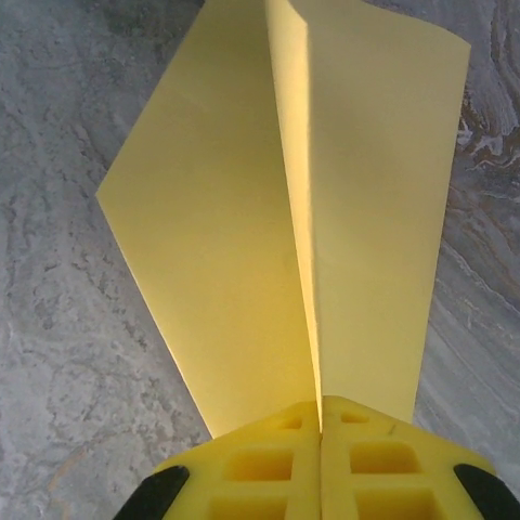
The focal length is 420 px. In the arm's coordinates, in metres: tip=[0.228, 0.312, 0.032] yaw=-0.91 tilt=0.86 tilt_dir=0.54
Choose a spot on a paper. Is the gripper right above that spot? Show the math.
Paper: at (268, 330)
Going straight down, the gripper lands at: (313, 423)
Gap right in the picture ≈ -0.012 m
Gap up in the picture ≈ 0.023 m
Picture right, in the arm's axes = (cos(yaw), sin(yaw)) = (cos(-0.91), sin(-0.91)) = (0.614, -0.790)
Picture up, in the arm's axes = (-sin(yaw), cos(yaw)) = (0.790, 0.614)
Move = gap right × picture right + gap up × picture up = -0.012 × (0.614, -0.790) + 0.023 × (0.790, 0.614) = (0.011, 0.024) m
New position = tip + move = (0.228, 0.312) + (0.011, 0.024) = (0.239, 0.336) m
Distance to move = √(0.011² + 0.024²) = 0.026 m
Lined up (within 0.02 m)? 0.026 ≥ 0.02, so no
